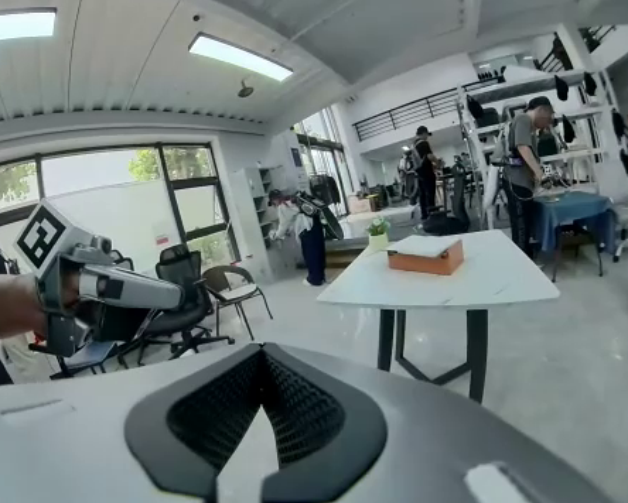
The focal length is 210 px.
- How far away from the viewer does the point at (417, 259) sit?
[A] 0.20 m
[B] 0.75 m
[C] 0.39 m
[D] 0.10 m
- B
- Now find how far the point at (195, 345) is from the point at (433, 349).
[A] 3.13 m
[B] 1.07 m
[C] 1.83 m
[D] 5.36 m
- C
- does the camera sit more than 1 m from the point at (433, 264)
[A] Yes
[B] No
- B
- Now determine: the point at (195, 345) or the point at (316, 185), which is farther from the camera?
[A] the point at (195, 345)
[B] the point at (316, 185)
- B
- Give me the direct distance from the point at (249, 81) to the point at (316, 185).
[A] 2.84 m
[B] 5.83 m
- A
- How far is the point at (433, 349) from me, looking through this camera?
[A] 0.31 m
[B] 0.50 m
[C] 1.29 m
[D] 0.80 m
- C
